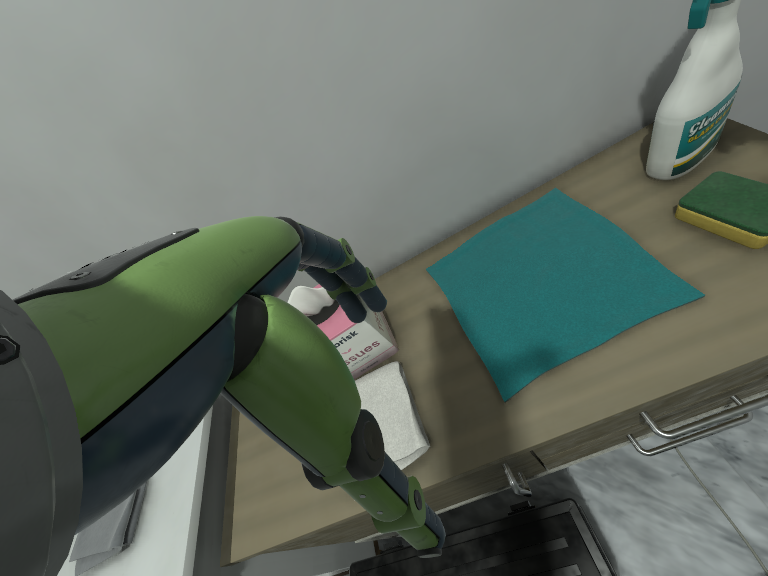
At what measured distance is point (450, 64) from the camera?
39.7 centimetres

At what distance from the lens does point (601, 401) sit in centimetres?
36.6

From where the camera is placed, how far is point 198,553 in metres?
0.535

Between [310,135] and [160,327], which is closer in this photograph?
[160,327]

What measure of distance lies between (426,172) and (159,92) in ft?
1.149

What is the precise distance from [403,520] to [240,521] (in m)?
0.531

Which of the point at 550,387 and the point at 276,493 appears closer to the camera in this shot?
the point at 550,387

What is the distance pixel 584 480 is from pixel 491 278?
32.51 inches

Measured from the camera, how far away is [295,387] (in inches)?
3.13

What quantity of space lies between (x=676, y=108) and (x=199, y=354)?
0.563m

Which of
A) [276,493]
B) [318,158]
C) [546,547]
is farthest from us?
[546,547]

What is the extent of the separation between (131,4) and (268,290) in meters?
0.394

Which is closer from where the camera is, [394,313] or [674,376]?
[674,376]

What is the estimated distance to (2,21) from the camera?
28.5 centimetres

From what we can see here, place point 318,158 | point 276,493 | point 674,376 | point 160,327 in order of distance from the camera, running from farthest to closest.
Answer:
point 276,493
point 318,158
point 674,376
point 160,327

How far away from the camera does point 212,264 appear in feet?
0.244

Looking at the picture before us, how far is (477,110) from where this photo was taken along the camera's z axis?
0.447 m

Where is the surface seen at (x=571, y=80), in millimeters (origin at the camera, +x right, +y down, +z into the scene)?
(266, -294, 448)

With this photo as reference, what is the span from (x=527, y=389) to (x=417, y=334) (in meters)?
0.184

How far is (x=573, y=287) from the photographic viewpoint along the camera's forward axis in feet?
1.460

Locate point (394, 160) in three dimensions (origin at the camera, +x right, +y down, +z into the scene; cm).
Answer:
(1.6, -19.0, 47.2)

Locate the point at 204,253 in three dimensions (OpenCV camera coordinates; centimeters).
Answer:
(-4.3, -0.8, 7.6)

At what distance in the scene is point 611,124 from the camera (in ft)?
1.696
